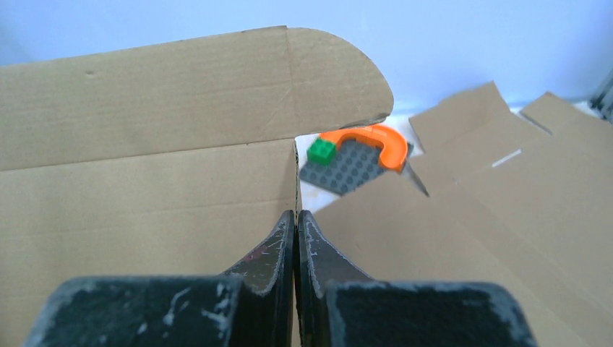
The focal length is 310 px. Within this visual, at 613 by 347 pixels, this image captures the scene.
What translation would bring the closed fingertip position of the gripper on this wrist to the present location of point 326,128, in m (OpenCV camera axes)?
(0.015, -0.046, 0.023)

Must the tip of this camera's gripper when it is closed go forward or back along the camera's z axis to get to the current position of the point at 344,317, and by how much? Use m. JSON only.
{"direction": "back", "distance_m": 0.118}

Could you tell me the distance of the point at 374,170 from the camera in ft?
1.427

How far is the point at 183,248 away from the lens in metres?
0.195

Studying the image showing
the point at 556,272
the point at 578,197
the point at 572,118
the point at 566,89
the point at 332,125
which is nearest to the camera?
the point at 332,125

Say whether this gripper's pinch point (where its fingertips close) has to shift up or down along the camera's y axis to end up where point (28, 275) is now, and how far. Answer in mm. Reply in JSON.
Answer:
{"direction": "down", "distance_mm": 45}

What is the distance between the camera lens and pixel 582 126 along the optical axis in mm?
448

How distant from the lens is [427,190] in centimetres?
39.5

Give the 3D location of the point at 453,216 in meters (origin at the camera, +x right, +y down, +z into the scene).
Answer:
(0.175, 0.049, 0.372)

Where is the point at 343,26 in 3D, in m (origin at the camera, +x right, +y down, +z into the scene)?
(0.053, -0.216, 0.450)

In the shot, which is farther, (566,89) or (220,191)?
(566,89)

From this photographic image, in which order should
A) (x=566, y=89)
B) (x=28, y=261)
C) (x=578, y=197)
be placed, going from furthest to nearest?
(x=566, y=89) → (x=578, y=197) → (x=28, y=261)

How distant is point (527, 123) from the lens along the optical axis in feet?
1.570

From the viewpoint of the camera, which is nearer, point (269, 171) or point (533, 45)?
point (269, 171)

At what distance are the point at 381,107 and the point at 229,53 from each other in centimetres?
8.3

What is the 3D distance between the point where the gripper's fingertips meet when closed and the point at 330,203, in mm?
258

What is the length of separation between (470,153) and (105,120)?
443mm

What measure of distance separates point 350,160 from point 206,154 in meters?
0.292

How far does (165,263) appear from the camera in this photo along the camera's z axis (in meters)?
0.196

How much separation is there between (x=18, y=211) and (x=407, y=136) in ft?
1.491

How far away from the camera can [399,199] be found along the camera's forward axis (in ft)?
1.285

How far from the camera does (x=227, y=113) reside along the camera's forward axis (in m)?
0.175

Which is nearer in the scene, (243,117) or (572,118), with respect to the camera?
(243,117)

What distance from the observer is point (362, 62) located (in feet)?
0.511

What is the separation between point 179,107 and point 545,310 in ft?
1.197

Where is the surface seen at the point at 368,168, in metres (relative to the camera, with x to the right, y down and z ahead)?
(0.086, -0.010, 0.438)

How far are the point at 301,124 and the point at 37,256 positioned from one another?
0.193m
